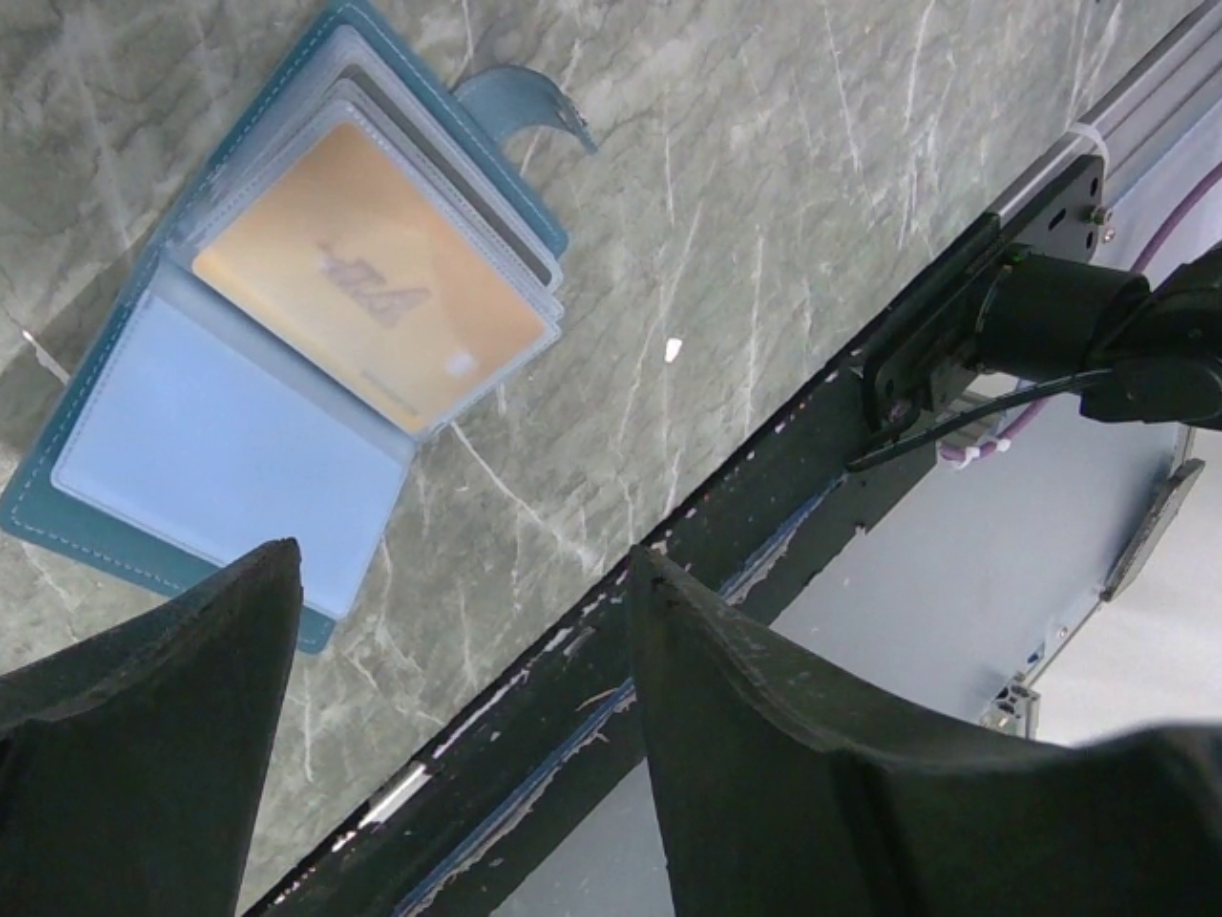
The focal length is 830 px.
[INFO] width of the tan card in scene (cm): 5.3
